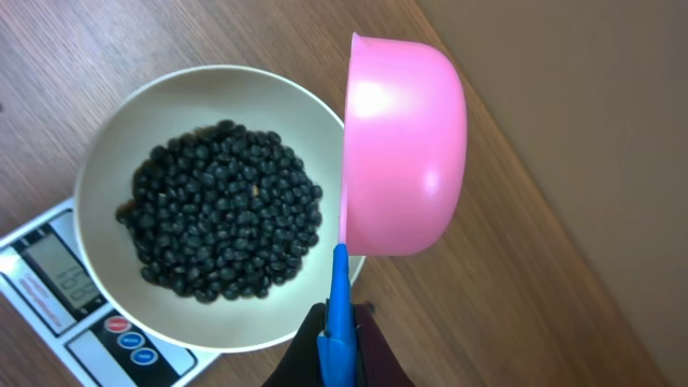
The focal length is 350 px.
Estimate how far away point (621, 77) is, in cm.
31.7
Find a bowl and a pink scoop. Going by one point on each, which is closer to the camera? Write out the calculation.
Bowl: pixel (199, 96), depth ≈ 22.7 cm
Pink scoop: pixel (404, 128), depth ≈ 10.3 cm
Compare the depths: 10.3 < 22.7
Answer: pink scoop
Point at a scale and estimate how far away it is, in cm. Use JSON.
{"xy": [115, 356], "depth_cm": 23.6}
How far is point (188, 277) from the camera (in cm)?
22.7
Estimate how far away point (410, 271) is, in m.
0.35
